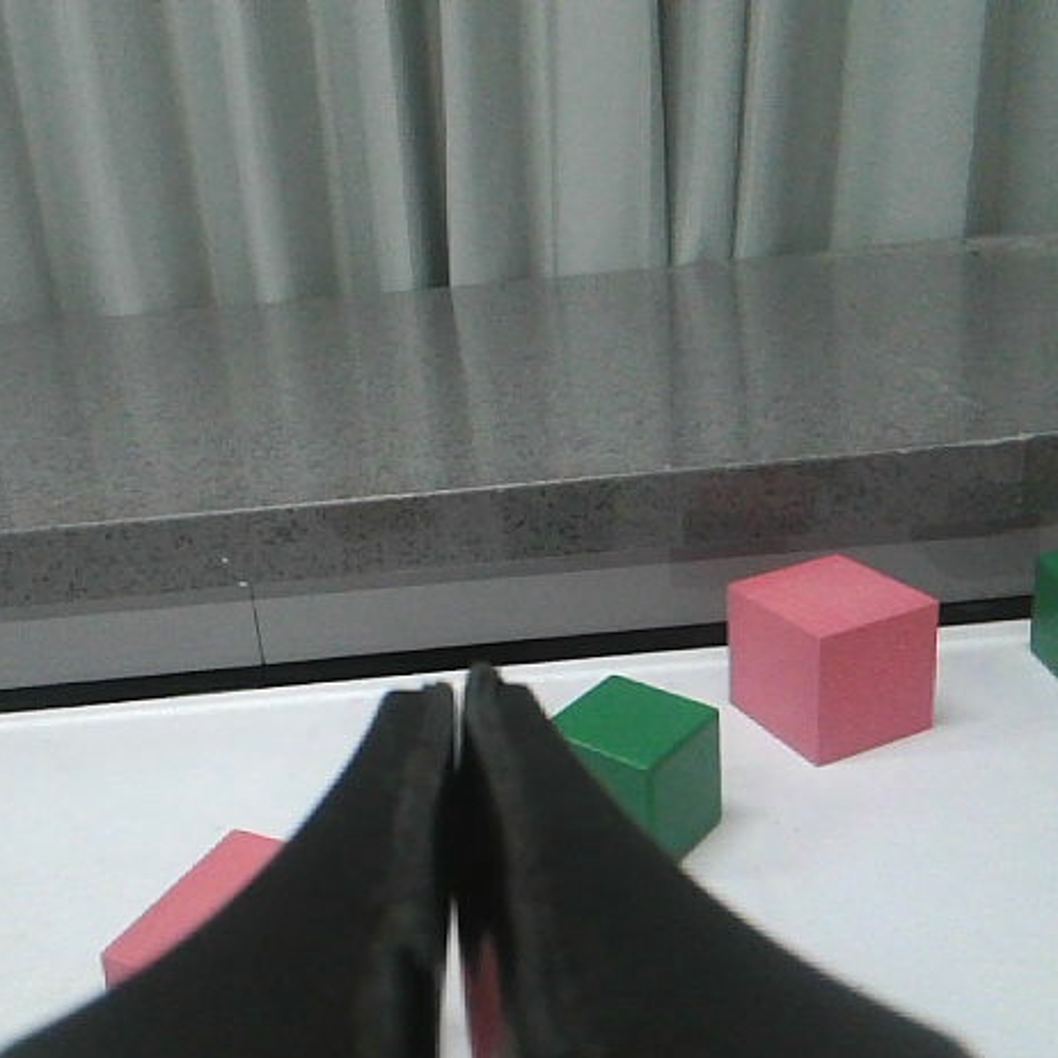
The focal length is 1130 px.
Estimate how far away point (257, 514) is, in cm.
52.9
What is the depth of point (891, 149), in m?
1.086
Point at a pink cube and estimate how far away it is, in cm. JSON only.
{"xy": [832, 640], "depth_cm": 44.4}
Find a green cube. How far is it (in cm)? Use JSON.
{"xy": [644, 738], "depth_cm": 40.2}
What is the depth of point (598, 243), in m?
1.083
